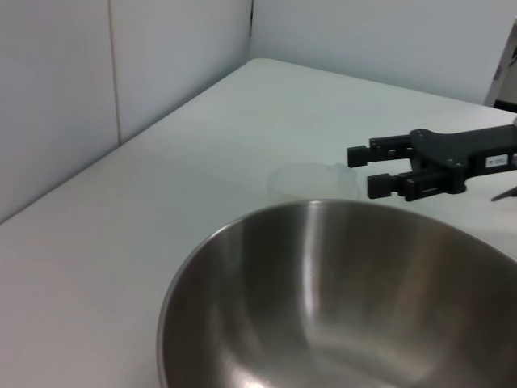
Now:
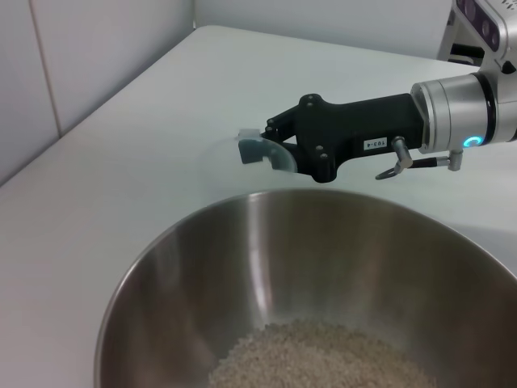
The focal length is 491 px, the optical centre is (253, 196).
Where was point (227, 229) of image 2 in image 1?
[285, 230]
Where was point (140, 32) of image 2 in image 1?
[201, 57]
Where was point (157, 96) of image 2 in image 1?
[211, 116]
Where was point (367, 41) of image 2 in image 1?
[414, 84]
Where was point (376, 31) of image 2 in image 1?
[425, 75]
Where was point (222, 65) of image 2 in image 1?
[274, 94]
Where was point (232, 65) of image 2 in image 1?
[283, 95]
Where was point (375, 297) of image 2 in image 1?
[423, 314]
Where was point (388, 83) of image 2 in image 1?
[435, 123]
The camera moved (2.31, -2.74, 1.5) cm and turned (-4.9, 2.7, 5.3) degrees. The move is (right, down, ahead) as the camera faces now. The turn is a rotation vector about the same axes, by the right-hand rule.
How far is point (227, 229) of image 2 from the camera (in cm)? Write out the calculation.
Match in image 1: (285, 230)
Lens distortion: small
Corrected for the turn = (285, 230) rotated by (4.9, -2.7, -5.3) degrees = (263, 186)
Disparity in y = 186 - 229 = -43 px
Pixels from centre = 186 - 196 = -10 px
Depth = (focal length · move down - pixels from centre · move ahead) / disparity = (491 · (-2.74) - (-10) · 1.5) / (-43) = (-1345.34 - (-15)) / (-43) = -1330.34 / (-43) = 30.9 cm
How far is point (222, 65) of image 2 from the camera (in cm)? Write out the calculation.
Match in image 1: (274, 94)
Lens distortion: small
Corrected for the turn = (274, 94) rotated by (4.9, -2.7, -5.3) degrees = (239, 49)
Disparity in x = 239 - 222 = 17 px
Pixels from centre = 239 - 253 = -14 px
Depth = (focal length · move right - pixels from centre · move ahead) / disparity = (491 · 2.31 - (-14) · 1.5) / 17 = (1134.21 - (-21)) / 17 = 1155.21 / 17 = 68.0 cm
